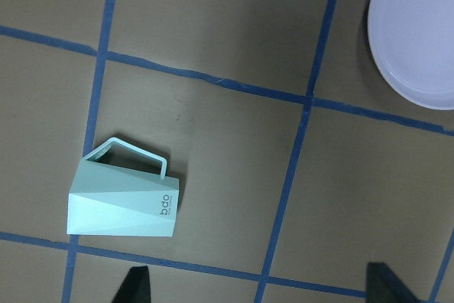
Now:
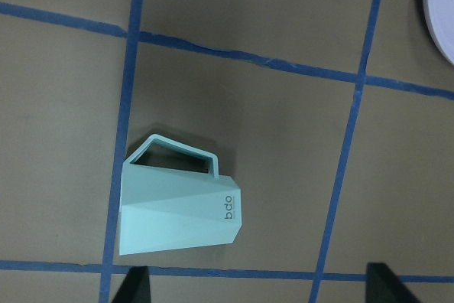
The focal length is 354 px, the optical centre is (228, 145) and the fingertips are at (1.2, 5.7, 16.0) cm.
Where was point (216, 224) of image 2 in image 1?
[152, 218]
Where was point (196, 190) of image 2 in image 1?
[138, 187]
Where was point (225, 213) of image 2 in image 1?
[161, 209]
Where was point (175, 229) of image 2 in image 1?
[115, 218]
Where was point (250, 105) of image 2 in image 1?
[202, 118]
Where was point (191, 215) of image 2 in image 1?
[130, 208]
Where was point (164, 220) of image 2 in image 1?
[106, 210]
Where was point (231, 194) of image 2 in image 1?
[169, 194]
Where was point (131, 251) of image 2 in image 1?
[78, 232]
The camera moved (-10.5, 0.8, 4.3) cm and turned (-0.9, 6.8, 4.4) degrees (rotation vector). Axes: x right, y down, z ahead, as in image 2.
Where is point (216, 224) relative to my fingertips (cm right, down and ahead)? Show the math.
In image 1: (152, 218)
Lens distortion: small
Without the rotation = (152, 218) rotated by (0.9, -6.8, -4.4) degrees = (113, 222)
Parallax in x = 113 - 216 = -103 px
Pixels from centre = 113 - 228 = -115 px
Depth = (focal length · move right - pixels from centre · move ahead) / parallax = (354 · (-10.5) - (-115) · 4.3) / (-103) = (-3717 - (-494.5)) / (-103) = -3222.5 / (-103) = 31.3 cm
Right of the camera = (x - centre x) · depth / focal length = (216 - 228) · 31.3 / 354 = -1.1 cm
Down from the camera = (y - centre y) · depth / focal length = (224 - 145) · 31.3 / 354 = 7.0 cm
From the fingertips = (right, down, depth) - fingertips = (-1.1, 7.0, 31.3) - (1.2, 5.7, 16.0) = (-2.3, 1.3, 15.3) cm
Between the fingers? no
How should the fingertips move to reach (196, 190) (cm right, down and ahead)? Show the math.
In image 1: (138, 187)
Lens distortion: small
Without the rotation = (138, 187) rotated by (0.9, -6.8, -4.4) degrees = (95, 192)
Parallax in x = 95 - 196 = -101 px
Pixels from centre = 95 - 228 = -133 px
Depth = (focal length · move right - pixels from centre · move ahead) / parallax = (354 · (-10.5) - (-133) · 4.3) / (-101) = (-3717 - (-571.9)) / (-101) = -3145.1 / (-101) = 31.1 cm
Right of the camera = (x - centre x) · depth / focal length = (196 - 228) · 31.1 / 354 = -2.8 cm
Down from the camera = (y - centre y) · depth / focal length = (190 - 145) · 31.1 / 354 = 4.0 cm
From the fingertips = (right, down, depth) - fingertips = (-2.8, 4.0, 31.1) - (1.2, 5.7, 16.0) = (-4.0, -1.7, 15.1) cm
Between the fingers? no
